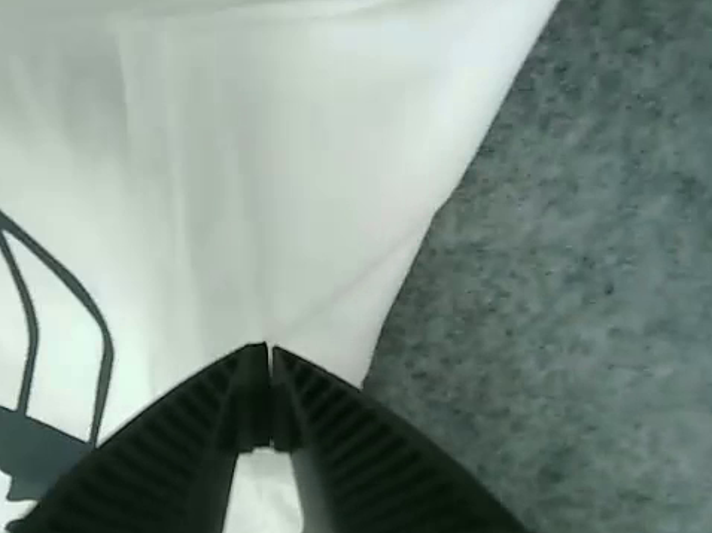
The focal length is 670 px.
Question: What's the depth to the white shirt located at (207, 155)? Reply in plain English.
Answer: It's about 6.1 in away.

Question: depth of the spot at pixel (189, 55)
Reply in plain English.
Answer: 5.8 in or so.

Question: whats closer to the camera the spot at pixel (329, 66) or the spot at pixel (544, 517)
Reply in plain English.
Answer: I'd say the spot at pixel (329, 66).

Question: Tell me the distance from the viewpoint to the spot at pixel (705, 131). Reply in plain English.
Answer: That's 6.6 in.

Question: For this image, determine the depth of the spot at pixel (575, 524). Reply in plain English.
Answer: It's about 8.3 in away.

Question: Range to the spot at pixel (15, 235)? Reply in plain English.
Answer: It's roughly 6.6 in from the lens.

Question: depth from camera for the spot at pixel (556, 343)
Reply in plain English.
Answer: Approximately 7.4 in.

